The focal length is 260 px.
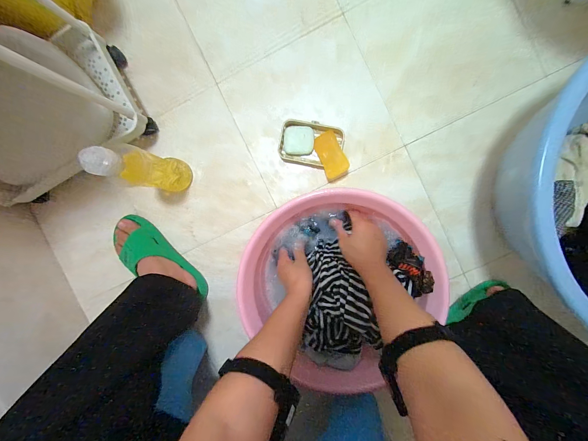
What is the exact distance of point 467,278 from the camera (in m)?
0.556

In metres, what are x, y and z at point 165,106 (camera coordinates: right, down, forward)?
(-0.281, -0.250, 0.567)

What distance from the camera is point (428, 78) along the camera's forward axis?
515 millimetres

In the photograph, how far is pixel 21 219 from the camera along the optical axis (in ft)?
1.821

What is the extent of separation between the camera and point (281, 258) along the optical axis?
0.502 m

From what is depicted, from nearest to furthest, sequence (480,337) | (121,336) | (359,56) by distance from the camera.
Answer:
1. (121,336)
2. (480,337)
3. (359,56)

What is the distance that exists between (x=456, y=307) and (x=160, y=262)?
1.972ft

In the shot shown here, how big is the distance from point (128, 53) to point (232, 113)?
10.31 inches

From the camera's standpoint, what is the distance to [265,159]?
22.24 inches

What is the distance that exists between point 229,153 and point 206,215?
14.9cm

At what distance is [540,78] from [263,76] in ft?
1.765

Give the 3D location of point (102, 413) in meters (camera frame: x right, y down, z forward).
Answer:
(-0.242, 0.245, 0.328)

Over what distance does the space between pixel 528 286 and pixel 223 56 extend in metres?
0.773

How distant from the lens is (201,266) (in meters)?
0.597

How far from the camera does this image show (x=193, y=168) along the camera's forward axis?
0.578m

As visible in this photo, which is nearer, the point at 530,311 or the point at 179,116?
the point at 530,311

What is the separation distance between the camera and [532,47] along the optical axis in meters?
0.502

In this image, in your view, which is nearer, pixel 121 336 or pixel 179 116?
pixel 121 336

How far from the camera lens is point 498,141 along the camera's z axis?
509mm

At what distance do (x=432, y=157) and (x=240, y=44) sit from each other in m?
0.468

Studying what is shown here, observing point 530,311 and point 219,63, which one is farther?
point 219,63

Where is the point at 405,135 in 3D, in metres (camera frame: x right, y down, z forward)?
(0.230, -0.175, 0.534)

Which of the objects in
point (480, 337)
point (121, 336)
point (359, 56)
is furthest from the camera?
point (359, 56)
